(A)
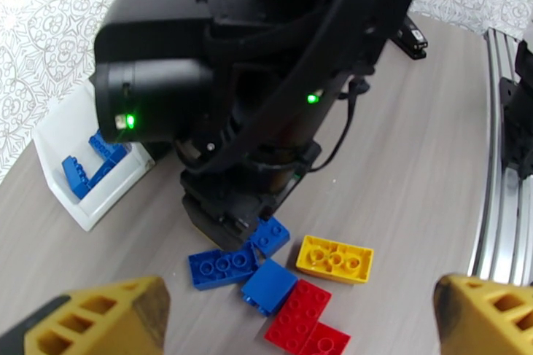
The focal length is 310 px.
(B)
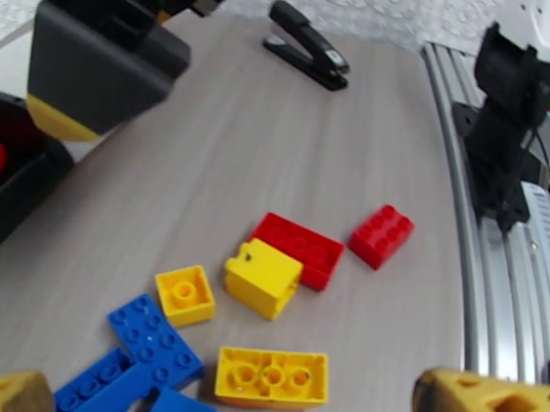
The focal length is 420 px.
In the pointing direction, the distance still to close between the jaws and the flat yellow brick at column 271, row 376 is 97 mm.
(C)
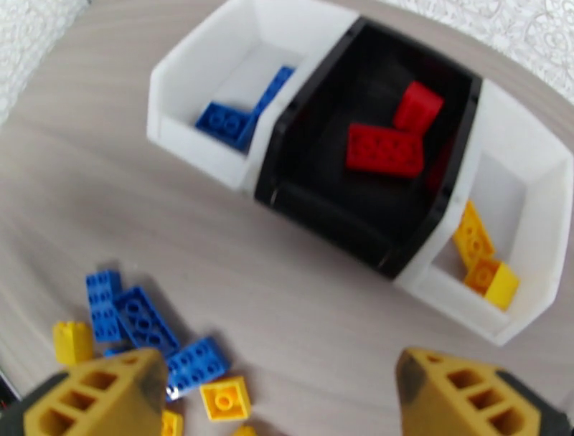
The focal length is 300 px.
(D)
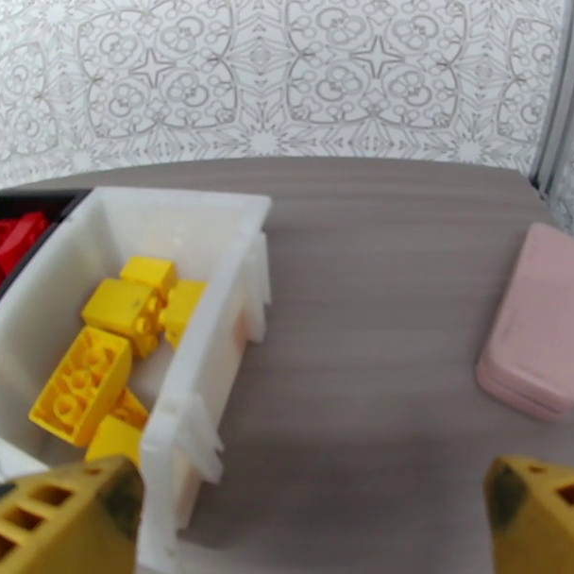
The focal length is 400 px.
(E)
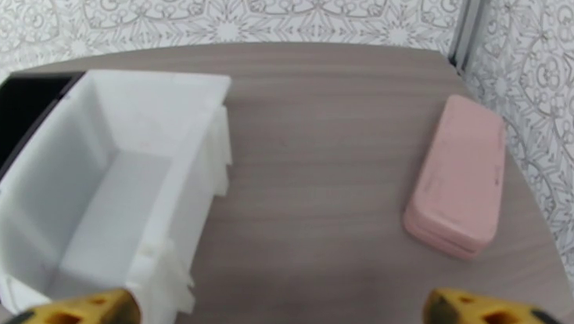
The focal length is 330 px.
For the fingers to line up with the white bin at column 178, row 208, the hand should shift 50 mm to the left.
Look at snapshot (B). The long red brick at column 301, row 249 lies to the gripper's right.
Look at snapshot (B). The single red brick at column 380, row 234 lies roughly 240 mm from the fingertips.
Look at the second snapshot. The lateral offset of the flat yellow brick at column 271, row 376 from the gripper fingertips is 26 mm to the right.
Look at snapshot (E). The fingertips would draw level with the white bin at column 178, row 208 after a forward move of 57 mm.
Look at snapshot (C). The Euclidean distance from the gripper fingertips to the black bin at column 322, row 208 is 129 mm.
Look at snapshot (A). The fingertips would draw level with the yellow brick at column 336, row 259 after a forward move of 129 mm.
